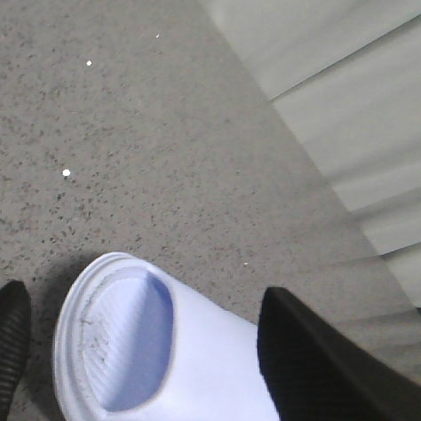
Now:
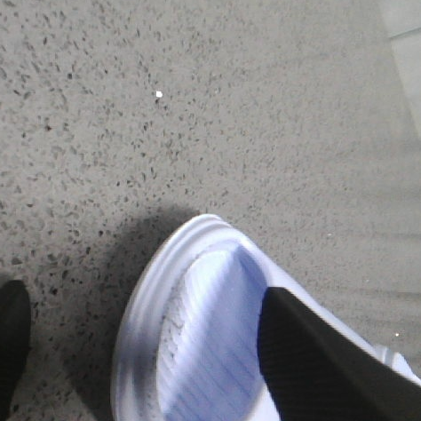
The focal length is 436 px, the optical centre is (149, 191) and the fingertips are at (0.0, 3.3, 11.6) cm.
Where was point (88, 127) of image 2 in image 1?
[12, 203]
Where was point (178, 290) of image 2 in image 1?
[97, 308]
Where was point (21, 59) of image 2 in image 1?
out of view
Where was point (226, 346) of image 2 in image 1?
[153, 355]
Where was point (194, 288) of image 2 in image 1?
[114, 307]
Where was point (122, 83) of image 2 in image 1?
[34, 169]
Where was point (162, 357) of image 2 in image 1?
[91, 358]
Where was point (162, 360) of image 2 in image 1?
[92, 360]
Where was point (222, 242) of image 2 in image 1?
[129, 269]
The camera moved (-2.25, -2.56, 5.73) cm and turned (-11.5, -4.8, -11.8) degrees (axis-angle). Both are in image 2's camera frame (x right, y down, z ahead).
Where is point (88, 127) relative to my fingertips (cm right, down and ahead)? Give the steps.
In image 1: (12, 203)
Lens distortion: small
With the camera's turn undone = (12, 203) rotated by (11.5, 4.8, 11.8) degrees = (58, 91)
Shift in y = 91 - 127 = -36 px
Pixels from centre = 91 - 191 = -100 px
Depth = (focal length × move down - pixels from centre × move ahead) / shift = (436 × (-2.56) - (-100) × 5.73) / (-36) = (-1116.16 - (-573)) / (-36) = -543.16 / (-36) = 15.1 cm
Right of the camera = (x - centre x) × depth / focal length = (88 - 149) × 15.1 / 436 = -2.1 cm
Down from the camera = (y - centre y) × depth / focal length = (127 - 191) × 15.1 / 436 = -2.2 cm
From the fingertips = (right, down, depth) - fingertips = (-2.1, -2.2, 15.1) - (0.0, 3.3, 11.6) = (-2.1, -5.5, 3.5) cm
Between the fingers? no
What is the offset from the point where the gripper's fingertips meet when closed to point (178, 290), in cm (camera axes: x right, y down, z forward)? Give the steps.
In image 1: (97, 308)
Lens distortion: small
With the camera's turn undone = (97, 308) rotated by (11.5, 4.8, 11.8) degrees = (122, 209)
Shift in y = 209 - 290 = -81 px
Pixels from centre = 209 - 191 = 18 px
Depth = (focal length × move down - pixels from centre × move ahead) / shift = (436 × (-2.56) - 18 × 5.73) / (-81) = (-1116.16 - 103.14) / (-81) = -1219.3 / (-81) = 15.1 cm
Right of the camera = (x - centre x) × depth / focal length = (178 - 149) × 15.1 / 436 = 1.0 cm
Down from the camera = (y - centre y) × depth / focal length = (290 - 191) × 15.1 / 436 = 3.4 cm
From the fingertips = (right, down, depth) - fingertips = (1.0, 3.4, 15.1) - (0.0, 3.3, 11.6) = (1.0, 0.1, 3.5) cm
Between the fingers? no
